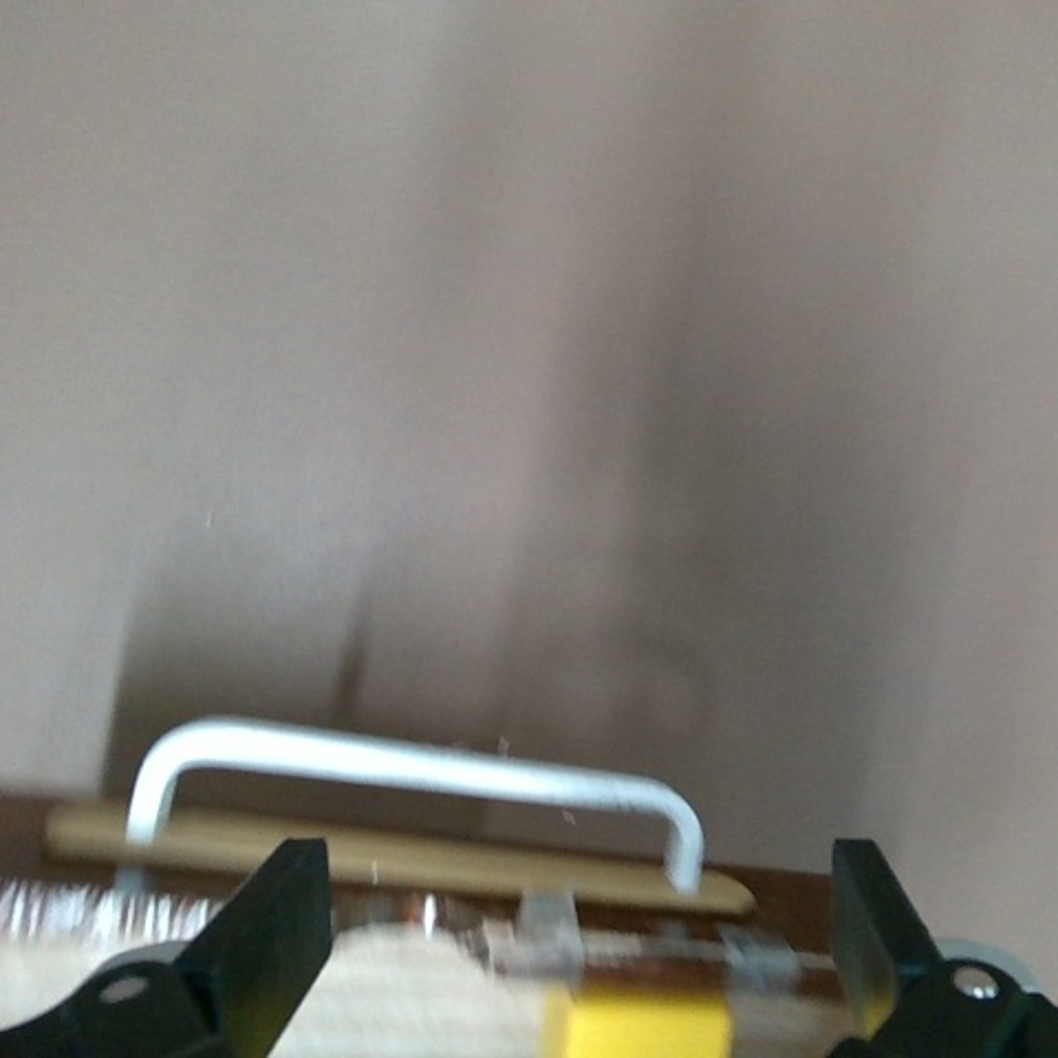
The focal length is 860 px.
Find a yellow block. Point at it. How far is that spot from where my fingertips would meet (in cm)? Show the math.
Where the fingertips would meet: pixel (581, 861), depth ≈ 16.4 cm
Yellow block: pixel (596, 1023), depth ≈ 23.9 cm
Forward = object depth - fingertip depth = 23.9 - 16.4 = 7.5 cm
Right of the fingertips ≈ -0.1 cm
Down from the fingertips ≈ 7.5 cm
Total distance = √(forward² + right² + down²) = √(7.5² + (-0.1)² + 7.5²) = 10.6 cm
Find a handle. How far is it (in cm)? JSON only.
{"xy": [234, 743], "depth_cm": 28.0}
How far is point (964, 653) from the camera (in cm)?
45.5
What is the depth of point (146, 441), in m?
0.37
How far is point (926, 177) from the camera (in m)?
0.44
